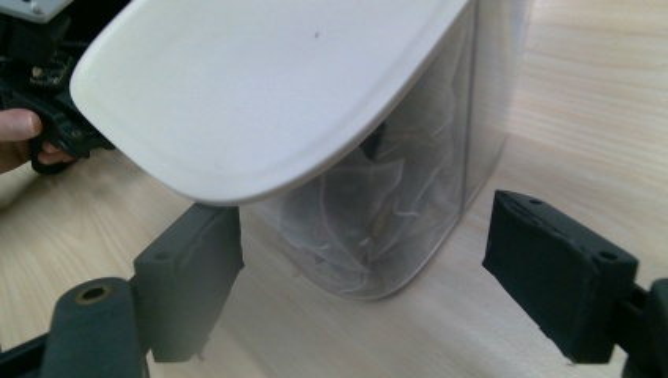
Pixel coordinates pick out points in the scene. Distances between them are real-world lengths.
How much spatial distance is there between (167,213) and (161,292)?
0.662ft

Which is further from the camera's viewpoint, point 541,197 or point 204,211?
point 541,197

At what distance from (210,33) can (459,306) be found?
15.5cm

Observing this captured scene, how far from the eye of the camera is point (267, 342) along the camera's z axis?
16.9 centimetres

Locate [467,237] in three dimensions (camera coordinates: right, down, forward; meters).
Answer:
(0.068, 0.025, 0.175)

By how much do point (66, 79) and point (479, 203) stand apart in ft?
1.016

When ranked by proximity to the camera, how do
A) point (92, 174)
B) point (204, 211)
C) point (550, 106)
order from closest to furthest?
1. point (204, 211)
2. point (550, 106)
3. point (92, 174)

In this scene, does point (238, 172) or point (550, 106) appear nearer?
point (238, 172)

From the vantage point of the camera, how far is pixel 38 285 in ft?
0.780

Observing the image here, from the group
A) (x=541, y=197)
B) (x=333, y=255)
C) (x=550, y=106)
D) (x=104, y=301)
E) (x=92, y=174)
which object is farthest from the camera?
(x=92, y=174)

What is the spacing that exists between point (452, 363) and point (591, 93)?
0.590 ft

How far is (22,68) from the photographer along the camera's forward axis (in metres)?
0.242

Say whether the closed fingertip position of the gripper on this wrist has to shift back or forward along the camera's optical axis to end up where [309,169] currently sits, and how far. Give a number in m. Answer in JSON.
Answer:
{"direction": "back", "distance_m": 0.036}

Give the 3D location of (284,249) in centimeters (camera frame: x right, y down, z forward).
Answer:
(-2.9, 3.6, 20.0)

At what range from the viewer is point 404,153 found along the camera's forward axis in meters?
0.107

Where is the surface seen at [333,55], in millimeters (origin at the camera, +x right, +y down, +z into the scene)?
(0, -37, 95)

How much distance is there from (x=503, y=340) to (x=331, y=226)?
0.311ft

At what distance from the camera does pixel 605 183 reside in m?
0.172

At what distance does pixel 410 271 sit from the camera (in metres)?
0.160

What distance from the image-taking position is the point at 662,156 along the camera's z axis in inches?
6.75

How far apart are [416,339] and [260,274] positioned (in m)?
0.090

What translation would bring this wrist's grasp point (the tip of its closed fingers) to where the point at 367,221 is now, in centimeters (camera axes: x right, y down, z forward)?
(0.3, 0.4, 0.2)

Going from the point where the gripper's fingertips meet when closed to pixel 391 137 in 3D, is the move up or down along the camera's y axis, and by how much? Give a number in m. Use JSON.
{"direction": "up", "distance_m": 0.021}

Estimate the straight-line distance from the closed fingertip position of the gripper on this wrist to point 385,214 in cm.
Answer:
1.1

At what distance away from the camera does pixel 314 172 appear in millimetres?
77

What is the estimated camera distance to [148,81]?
125 mm

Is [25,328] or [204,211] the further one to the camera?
[25,328]
